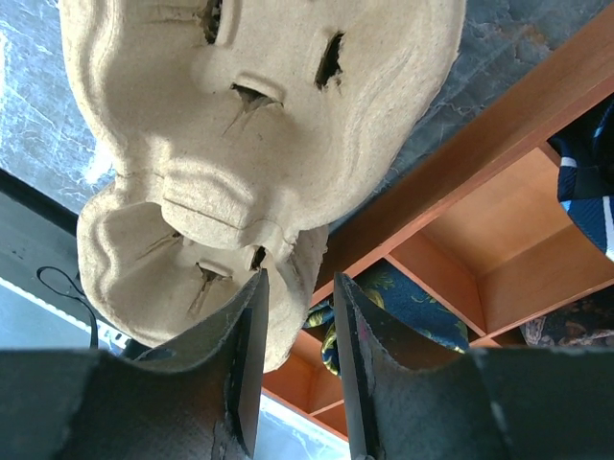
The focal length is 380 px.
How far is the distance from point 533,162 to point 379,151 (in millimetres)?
126

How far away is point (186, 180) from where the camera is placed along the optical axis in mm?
131

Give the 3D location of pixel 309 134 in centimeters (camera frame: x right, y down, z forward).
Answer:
(0.2, -3.9, 15.2)

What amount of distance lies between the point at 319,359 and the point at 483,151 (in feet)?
0.773

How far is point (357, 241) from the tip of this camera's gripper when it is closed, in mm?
73

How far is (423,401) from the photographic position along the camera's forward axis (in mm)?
49

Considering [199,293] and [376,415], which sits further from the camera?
[199,293]

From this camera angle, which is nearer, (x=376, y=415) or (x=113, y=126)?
(x=376, y=415)

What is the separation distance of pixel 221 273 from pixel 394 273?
0.097 m

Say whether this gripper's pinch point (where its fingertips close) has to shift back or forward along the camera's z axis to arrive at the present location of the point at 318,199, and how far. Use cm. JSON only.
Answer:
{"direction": "back", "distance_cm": 1.9}

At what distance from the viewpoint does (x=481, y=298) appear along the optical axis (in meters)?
0.232

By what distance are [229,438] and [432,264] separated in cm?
16.8

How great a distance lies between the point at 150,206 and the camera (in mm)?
170

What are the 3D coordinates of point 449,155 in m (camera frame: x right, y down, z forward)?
(0.072, -0.037, 0.186)

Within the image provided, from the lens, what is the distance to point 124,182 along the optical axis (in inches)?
5.45

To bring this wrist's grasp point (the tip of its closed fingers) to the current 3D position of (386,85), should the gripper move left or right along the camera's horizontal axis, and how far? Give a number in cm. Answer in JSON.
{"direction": "right", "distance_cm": 2.4}

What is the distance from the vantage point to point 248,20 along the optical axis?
131mm

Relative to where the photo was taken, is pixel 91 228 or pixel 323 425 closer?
pixel 91 228

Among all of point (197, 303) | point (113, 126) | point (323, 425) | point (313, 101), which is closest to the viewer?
point (113, 126)

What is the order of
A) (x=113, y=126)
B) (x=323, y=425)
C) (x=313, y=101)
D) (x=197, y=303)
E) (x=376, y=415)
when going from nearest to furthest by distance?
(x=376, y=415) → (x=113, y=126) → (x=313, y=101) → (x=197, y=303) → (x=323, y=425)

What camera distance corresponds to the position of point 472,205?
21.5cm

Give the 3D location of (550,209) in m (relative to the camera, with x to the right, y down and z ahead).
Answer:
(0.136, -0.012, 0.206)

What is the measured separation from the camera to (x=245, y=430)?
91 millimetres

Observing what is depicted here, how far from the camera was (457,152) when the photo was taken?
0.594 ft

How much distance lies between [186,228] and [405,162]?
126 millimetres

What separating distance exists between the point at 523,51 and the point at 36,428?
0.676ft

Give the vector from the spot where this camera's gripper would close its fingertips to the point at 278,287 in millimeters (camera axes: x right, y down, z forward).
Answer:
(-10, 4, 15)
